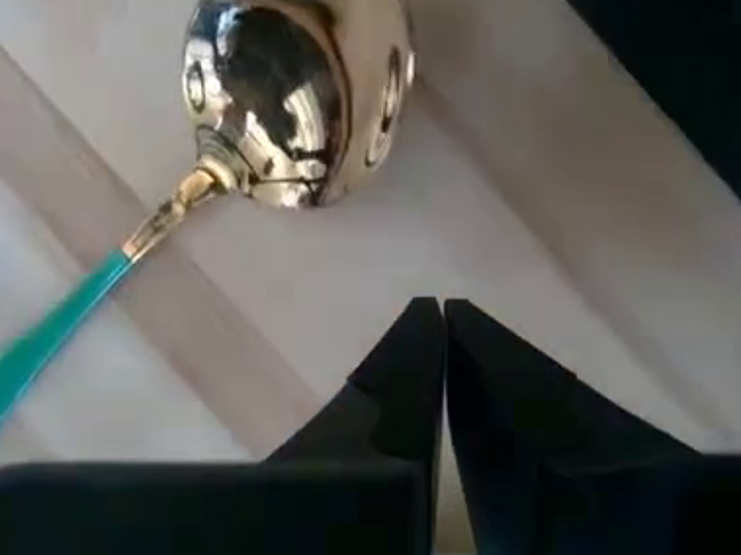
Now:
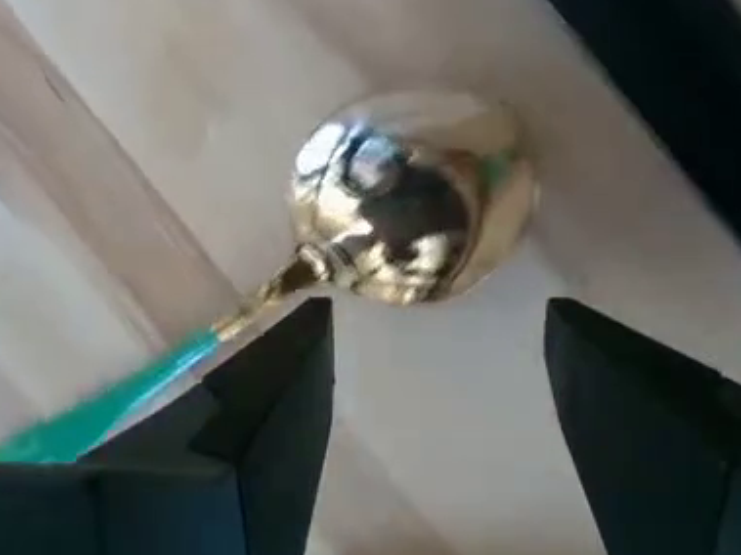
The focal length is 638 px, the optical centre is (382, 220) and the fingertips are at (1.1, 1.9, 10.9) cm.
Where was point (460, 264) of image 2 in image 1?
[344, 136]
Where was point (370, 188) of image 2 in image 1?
[225, 52]
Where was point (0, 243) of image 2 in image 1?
out of view
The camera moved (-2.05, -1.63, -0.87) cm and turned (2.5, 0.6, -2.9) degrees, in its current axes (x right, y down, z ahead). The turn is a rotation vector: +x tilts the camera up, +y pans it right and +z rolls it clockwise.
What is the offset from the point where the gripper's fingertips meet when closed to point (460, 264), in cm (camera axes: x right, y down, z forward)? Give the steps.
In image 1: (344, 136)
Lens distortion: small
With the camera's turn undone = (344, 136) rotated by (-2.5, -0.6, 2.9) degrees = (341, 162)
Disparity in x = 341 − 460 = -119 px
Pixels from centre = 341 − 382 = -41 px
Depth = (focal length × move right − pixels from centre × move ahead) / disparity = (638 × (-2.05) − (-41) × (-0.87)) / (-119) = (-1307.9 − 35.67) / (-119) = -1343.57 / (-119) = 11.3 cm
Right of the camera = (x − centre x) × depth / focal length = (460 − 382) × 11.3 / 638 = 1.4 cm
Down from the camera = (y − centre y) × depth / focal length = (264 − 220) × 11.3 / 638 = 0.8 cm
Offset = (right, down, depth) − fingertips = (1.4, 0.8, 11.3) − (1.1, 1.9, 10.9) = (0.3, -1.1, 0.4) cm
If I closed now, would that point be between the fingertips? maybe
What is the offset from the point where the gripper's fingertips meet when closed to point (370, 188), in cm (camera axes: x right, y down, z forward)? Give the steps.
In image 1: (225, 52)
Lens distortion: small
With the camera's turn undone = (225, 52) rotated by (-2.5, -0.6, 2.9) degrees = (228, 73)
Disparity in x = 228 − 370 = -142 px
Pixels from centre = 228 − 382 = -154 px
Depth = (focal length × move right − pixels from centre × move ahead) / disparity = (638 × (-2.05) − (-154) × (-0.87)) / (-142) = (-1307.9 − 133.98) / (-142) = -1441.88 / (-142) = 10.2 cm
Right of the camera = (x − centre x) × depth / focal length = (370 − 382) × 10.2 / 638 = -0.2 cm
Down from the camera = (y − centre y) × depth / focal length = (188 − 220) × 10.2 / 638 = -0.5 cm
Offset = (right, down, depth) − fingertips = (-0.2, -0.5, 10.2) − (1.1, 1.9, 10.9) = (-1.3, -2.4, -0.7) cm
If I closed now, would that point be between the fingertips? no
